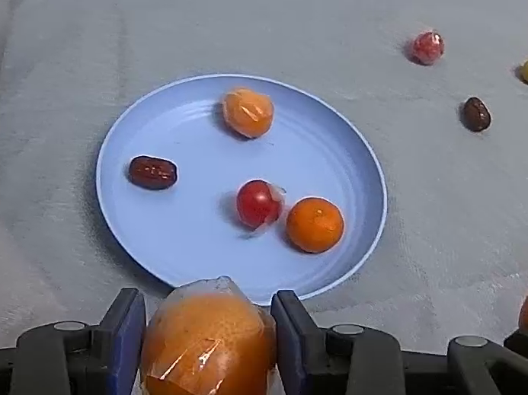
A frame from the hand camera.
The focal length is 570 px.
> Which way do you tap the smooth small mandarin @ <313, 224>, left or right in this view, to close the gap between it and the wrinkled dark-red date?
Left.
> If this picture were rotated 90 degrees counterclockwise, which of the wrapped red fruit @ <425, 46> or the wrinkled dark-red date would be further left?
The wrapped red fruit.
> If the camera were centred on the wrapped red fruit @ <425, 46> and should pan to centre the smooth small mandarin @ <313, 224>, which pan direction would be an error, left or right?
Right.
